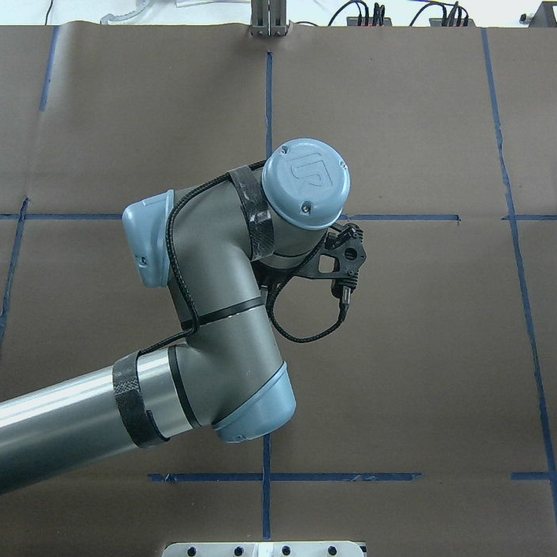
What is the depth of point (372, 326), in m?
0.833
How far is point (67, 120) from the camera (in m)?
0.962
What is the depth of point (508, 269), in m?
0.865
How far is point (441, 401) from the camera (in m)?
0.795
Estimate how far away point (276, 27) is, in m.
1.005
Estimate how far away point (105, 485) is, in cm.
75.1
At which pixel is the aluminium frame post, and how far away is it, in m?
(268, 18), 0.992 m
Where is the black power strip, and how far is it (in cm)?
(351, 14), 118.4 cm
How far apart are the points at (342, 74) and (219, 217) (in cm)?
65.7
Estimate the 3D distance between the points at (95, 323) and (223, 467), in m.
0.287
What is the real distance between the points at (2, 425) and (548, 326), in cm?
74.3
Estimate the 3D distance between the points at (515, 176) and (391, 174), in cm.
21.0
